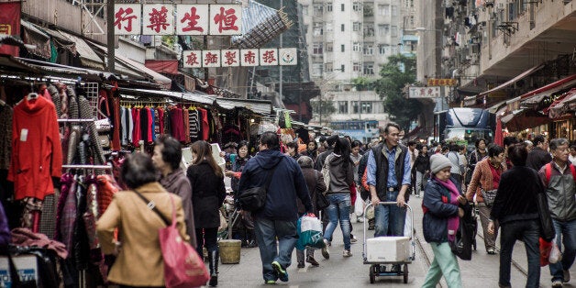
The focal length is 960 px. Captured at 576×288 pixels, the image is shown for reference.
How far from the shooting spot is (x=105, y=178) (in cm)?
903

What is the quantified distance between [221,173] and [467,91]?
47864 millimetres

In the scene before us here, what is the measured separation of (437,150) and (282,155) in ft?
56.5

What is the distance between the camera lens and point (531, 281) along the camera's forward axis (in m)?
10.0

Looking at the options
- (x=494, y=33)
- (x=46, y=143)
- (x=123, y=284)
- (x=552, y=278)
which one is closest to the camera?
(x=123, y=284)

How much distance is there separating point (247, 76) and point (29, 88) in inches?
1583

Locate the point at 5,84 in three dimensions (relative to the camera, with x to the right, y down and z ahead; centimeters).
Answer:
(-307, -64, 1040)

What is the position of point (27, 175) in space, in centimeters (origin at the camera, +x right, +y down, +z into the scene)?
(-243, 29, 889)

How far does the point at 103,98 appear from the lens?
41.4 feet

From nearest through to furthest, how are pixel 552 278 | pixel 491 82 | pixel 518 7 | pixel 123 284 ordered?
pixel 123 284 → pixel 552 278 → pixel 518 7 → pixel 491 82

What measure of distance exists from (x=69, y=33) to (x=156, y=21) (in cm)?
251

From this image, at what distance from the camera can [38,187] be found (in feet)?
29.0

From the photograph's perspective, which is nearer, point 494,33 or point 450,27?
point 494,33

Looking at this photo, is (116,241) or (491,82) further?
(491,82)

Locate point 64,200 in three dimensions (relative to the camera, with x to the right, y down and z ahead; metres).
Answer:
(-2.10, 0.53, 9.00)

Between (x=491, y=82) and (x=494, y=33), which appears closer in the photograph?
(x=494, y=33)

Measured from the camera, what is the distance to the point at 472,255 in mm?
14859

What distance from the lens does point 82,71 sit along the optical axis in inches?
416

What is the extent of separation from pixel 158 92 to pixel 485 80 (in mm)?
34335

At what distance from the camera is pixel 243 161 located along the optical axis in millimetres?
17250

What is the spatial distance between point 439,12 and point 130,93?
61768 millimetres

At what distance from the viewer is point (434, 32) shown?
3004 inches

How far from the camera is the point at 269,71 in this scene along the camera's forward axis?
72750 mm
